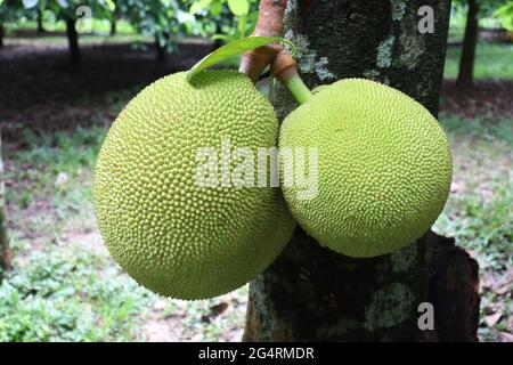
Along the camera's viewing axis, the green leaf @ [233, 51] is 1.23 meters out.
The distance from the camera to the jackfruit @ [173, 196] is 1.16 meters.
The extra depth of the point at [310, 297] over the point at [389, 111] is 0.28 meters.
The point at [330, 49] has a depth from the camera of 1.38 meters.
